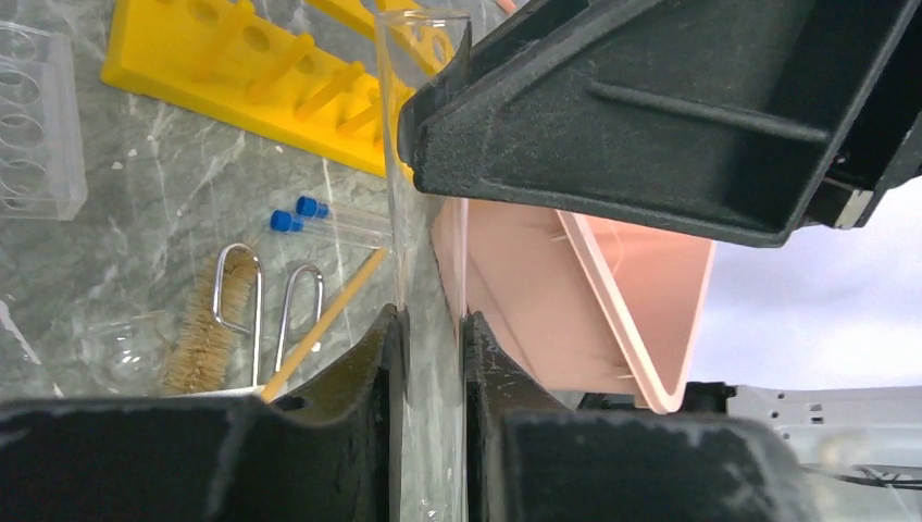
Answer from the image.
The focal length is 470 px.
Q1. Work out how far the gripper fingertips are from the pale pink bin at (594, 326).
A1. Around 7.9 in.

